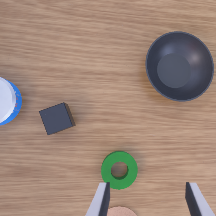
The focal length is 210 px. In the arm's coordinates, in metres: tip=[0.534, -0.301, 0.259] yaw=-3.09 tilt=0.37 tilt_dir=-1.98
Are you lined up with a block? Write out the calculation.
Block: at (57, 118)
Where the gripper would land: (118, 147)
Gap right in the image ≈ -0.105 m
Gap up in the image ≈ 0.053 m
Image right, in the arm's axes = (cos(yaw), sin(yaw)) = (cos(-3.09), sin(-3.09)) = (-0.999, -0.052)
Image up, in the arm's axes = (-sin(yaw), cos(yaw)) = (0.052, -0.999)
Move = gap right * image right + gap up * image up = -0.105 * (-0.999, -0.052) + 0.053 * (0.052, -0.999) = (0.108, -0.047) m
Goal = tip + move = (0.534, -0.301) + (0.108, -0.047) = (0.642, -0.348) m
Length of the move = sqrt(0.108^2 + (-0.047)^2) = 0.118 m
Lined up (within 0.02 m)? 0.118 >= 0.02, so no
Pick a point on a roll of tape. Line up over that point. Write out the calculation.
Roll of tape: at (124, 179)
Where the gripper would land: (118, 147)
Gap right in the image ≈ 0.008 m
Gap up in the image ≈ -0.055 m
Image right, in the arm's axes = (cos(yaw), sin(yaw)) = (cos(-3.09), sin(-3.09)) = (-0.999, -0.052)
Image up, in the arm's axes = (-sin(yaw), cos(yaw)) = (0.052, -0.999)
Move = gap right * image right + gap up * image up = 0.008 * (-0.999, -0.052) + (-0.055) * (0.052, -0.999) = (-0.011, 0.055) m
Goal = tip + move = (0.534, -0.301) + (-0.011, 0.055) = (0.523, -0.246) m
Length of the move = sqrt((-0.011)^2 + 0.055^2) = 0.056 m
Lined up before the move (within 0.02 m)? 0.056 >= 0.02, so no
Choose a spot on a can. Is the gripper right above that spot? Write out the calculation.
Can: at (0, 101)
Where the gripper would land: (118, 147)
Gap right in the image ≈ -0.195 m
Gap up in the image ≈ 0.081 m
Image right, in the arm's axes = (cos(yaw), sin(yaw)) = (cos(-3.09), sin(-3.09)) = (-0.999, -0.052)
Image up, in the arm's axes = (-sin(yaw), cos(yaw)) = (0.052, -0.999)
Move = gap right * image right + gap up * image up = -0.195 * (-0.999, -0.052) + 0.081 * (0.052, -0.999) = (0.199, -0.071) m
Goal = tip + move = (0.534, -0.301) + (0.199, -0.071) = (0.733, -0.372) m
Length of the move = sqrt(0.199^2 + (-0.071)^2) = 0.211 m
Lined up (within 0.02 m)? 0.211 >= 0.02, so no
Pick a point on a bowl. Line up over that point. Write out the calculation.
Bowl: at (179, 66)
Where the gripper would land: (118, 147)
Gap right in the image ≈ 0.124 m
Gap up in the image ≈ 0.160 m
Image right, in the arm's axes = (cos(yaw), sin(yaw)) = (cos(-3.09), sin(-3.09)) = (-0.999, -0.052)
Image up, in the arm's axes = (-sin(yaw), cos(yaw)) = (0.052, -0.999)
Move = gap right * image right + gap up * image up = 0.124 * (-0.999, -0.052) + 0.160 * (0.052, -0.999) = (-0.116, -0.166) m
Goal = tip + move = (0.534, -0.301) + (-0.116, -0.166) = (0.418, -0.467) m
Length of the move = sqrt((-0.116)^2 + (-0.166)^2) = 0.203 m
Lined up before the move (within 0.02 m)? 0.203 >= 0.02, so no
